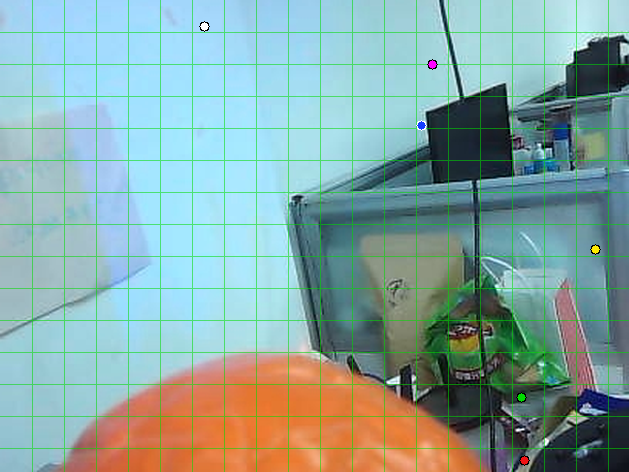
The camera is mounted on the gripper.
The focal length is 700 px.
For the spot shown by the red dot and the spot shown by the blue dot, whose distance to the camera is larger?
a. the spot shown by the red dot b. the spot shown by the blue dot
b. the spot shown by the blue dot
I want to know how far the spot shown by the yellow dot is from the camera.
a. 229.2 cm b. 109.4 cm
b. 109.4 cm
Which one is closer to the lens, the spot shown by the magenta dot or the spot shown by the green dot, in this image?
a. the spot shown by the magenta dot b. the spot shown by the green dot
b. the spot shown by the green dot
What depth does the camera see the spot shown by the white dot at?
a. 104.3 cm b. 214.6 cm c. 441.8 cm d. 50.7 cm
a. 104.3 cm
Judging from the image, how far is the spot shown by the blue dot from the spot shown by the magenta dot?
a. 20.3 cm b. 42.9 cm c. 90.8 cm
a. 20.3 cm
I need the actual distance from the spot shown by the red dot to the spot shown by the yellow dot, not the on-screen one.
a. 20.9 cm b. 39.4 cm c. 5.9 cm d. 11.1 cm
b. 39.4 cm
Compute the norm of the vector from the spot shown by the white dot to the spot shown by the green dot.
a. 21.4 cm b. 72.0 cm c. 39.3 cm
b. 72.0 cm
